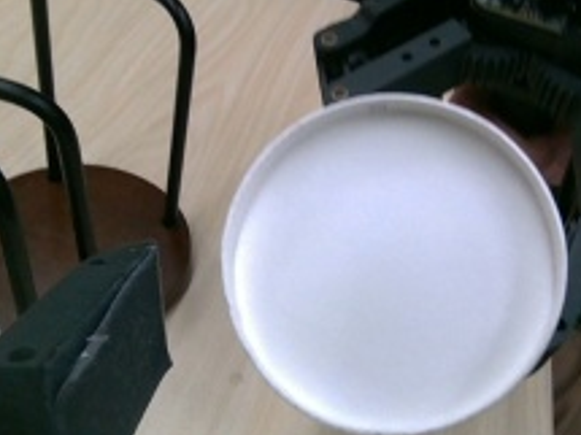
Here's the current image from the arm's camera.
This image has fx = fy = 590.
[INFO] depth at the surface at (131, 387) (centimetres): 8.3
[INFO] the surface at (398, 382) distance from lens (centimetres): 8.5
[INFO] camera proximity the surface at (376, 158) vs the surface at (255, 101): surface at (376, 158)
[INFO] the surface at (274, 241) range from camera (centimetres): 9.3
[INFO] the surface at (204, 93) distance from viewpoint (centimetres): 39.8
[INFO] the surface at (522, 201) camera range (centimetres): 8.5
